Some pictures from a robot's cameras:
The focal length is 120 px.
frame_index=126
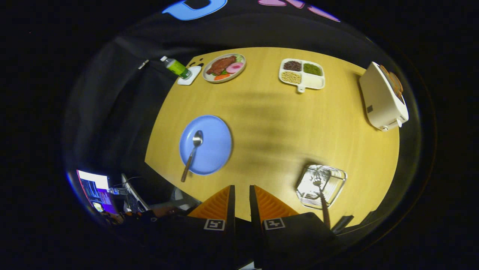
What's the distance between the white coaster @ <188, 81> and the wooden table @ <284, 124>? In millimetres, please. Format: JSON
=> {"answer_mm": 511}
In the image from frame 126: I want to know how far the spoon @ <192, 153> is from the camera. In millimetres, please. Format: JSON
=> {"answer_mm": 375}
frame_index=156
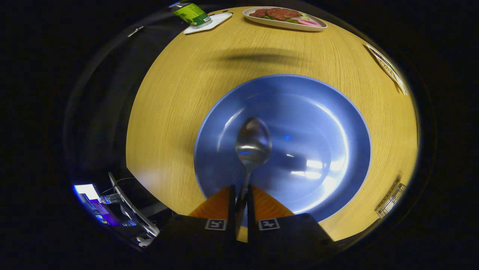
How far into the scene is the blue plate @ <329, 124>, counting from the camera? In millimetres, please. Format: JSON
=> {"answer_mm": 114}
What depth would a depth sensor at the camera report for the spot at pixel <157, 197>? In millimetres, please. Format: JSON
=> {"answer_mm": 216}
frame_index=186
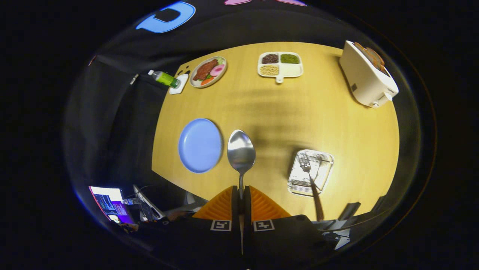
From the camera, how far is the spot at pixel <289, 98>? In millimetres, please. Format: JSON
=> {"answer_mm": 317}
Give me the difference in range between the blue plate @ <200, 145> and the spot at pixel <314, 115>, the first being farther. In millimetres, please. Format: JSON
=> {"answer_mm": 133}
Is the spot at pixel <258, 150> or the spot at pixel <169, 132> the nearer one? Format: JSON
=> {"answer": "spot at pixel <258, 150>"}
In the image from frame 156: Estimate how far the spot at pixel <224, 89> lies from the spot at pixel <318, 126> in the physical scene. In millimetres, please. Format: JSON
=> {"answer_mm": 133}
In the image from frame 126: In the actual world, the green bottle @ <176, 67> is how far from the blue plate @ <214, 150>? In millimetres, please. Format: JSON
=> {"answer_mm": 481}
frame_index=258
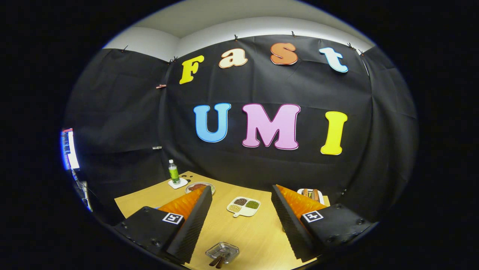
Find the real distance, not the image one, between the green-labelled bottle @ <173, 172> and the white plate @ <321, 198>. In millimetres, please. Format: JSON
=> {"answer_mm": 885}
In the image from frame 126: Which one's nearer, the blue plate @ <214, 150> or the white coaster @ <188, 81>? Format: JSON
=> {"answer": "blue plate"}
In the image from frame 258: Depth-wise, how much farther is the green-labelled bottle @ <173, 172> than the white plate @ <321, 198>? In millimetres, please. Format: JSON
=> {"answer_mm": 367}
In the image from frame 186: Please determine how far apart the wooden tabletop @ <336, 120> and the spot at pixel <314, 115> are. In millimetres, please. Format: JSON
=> {"answer_mm": 67}
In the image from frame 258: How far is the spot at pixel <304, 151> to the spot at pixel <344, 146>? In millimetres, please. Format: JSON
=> {"answer_mm": 290}
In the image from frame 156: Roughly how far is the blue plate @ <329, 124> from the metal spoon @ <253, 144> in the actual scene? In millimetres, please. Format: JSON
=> {"answer_mm": 94}
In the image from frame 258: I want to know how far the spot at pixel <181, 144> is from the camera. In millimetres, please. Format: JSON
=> {"answer_mm": 1047}
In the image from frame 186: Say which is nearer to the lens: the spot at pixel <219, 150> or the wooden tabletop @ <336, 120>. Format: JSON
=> {"answer": "wooden tabletop @ <336, 120>"}
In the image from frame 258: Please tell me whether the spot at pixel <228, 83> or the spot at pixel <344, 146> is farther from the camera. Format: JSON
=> {"answer": "spot at pixel <228, 83>"}
